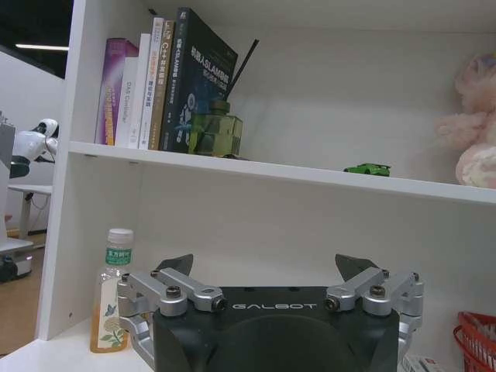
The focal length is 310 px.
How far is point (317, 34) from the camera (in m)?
0.66
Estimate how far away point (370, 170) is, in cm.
47.6
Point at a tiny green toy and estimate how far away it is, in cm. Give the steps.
Location: (366, 167)
Edges: (351, 167), (390, 171)
Apparent span = √((390 − 351)² + (171 − 167)²) = 39 px
True span ≈ 6.4 cm
Depth = focal length × true span ÷ apparent span = 310 × 6.4 ÷ 39 = 50.9 cm
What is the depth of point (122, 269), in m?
0.53
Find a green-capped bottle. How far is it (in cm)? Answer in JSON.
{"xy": [109, 297], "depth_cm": 50.2}
